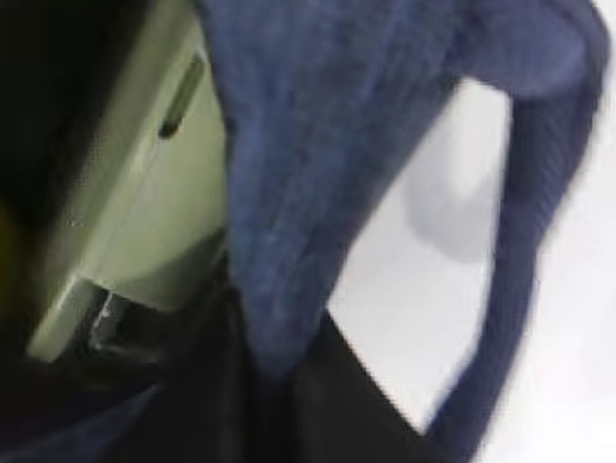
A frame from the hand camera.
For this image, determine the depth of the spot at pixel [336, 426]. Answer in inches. It's roughly 3.3in from the lens.
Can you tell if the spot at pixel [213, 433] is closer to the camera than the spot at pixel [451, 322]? Yep
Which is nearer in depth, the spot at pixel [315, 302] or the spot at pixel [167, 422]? The closer one is the spot at pixel [167, 422].
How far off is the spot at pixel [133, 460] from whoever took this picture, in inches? It's about 3.1in away.
